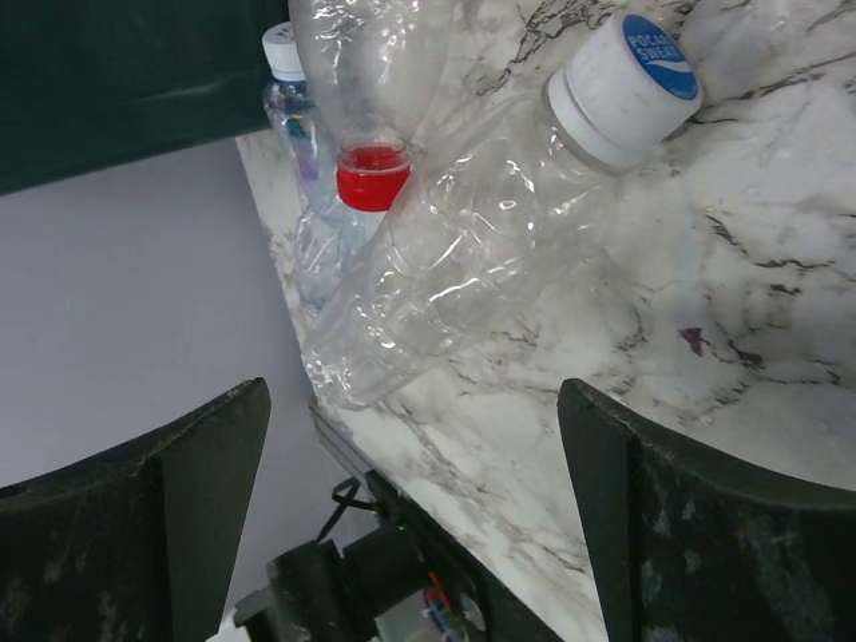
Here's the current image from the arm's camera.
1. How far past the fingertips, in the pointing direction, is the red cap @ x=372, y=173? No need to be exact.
10 centimetres
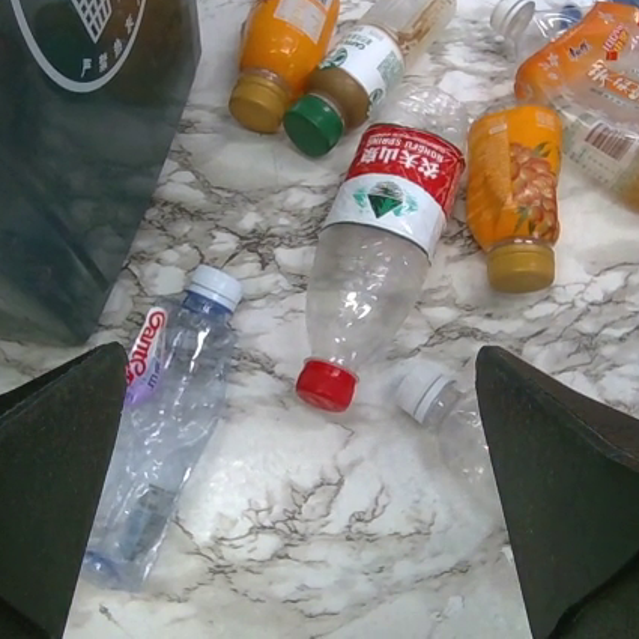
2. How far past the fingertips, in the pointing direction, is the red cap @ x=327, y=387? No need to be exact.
8 centimetres
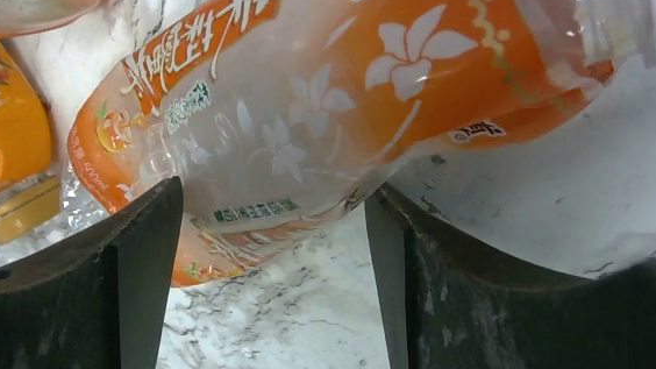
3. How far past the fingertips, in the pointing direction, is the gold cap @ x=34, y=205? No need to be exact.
4 centimetres
